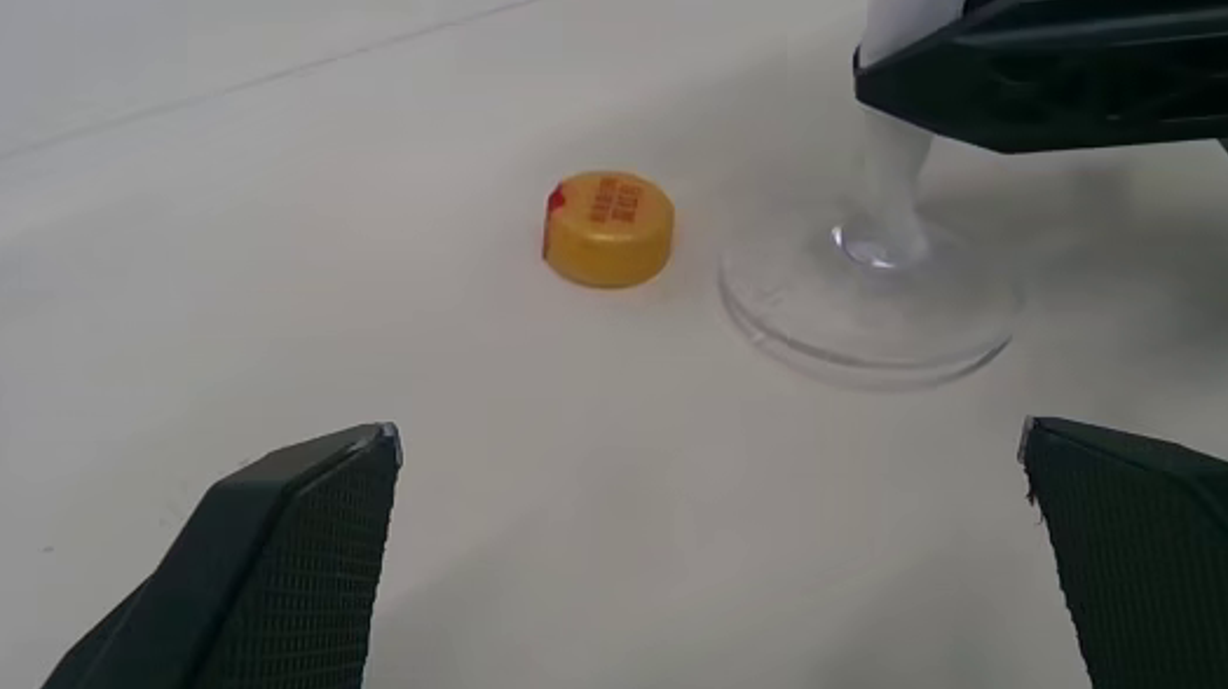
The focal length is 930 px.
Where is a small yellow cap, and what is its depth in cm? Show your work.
Location: (608, 223)
Edge pixels: (544, 229), (671, 229)
Apparent span = 671 - 544 = 127 px
Actual span ~ 2.8 cm
Depth = focal length * actual span / apparent span = 930 * 2.8 / 127 = 20.5 cm
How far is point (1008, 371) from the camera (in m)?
0.198
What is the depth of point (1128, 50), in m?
0.146
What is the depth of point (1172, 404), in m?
0.192
